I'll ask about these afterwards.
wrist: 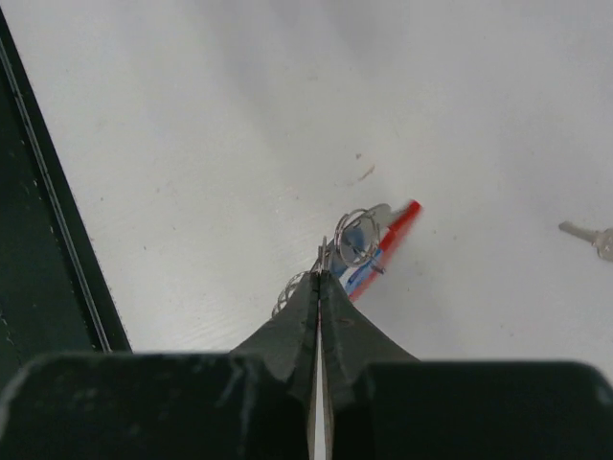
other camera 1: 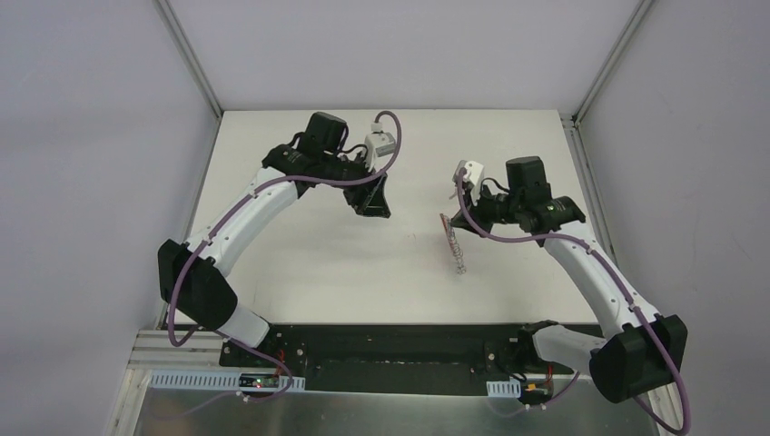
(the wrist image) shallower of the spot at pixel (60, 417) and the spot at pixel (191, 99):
the spot at pixel (60, 417)
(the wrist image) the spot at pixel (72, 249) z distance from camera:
355 millimeters
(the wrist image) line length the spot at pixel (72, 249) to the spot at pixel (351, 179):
242 millimeters
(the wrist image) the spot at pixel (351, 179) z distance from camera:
335 millimeters
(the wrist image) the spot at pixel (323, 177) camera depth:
338 millimeters
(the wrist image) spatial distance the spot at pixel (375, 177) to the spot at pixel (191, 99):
172 millimeters
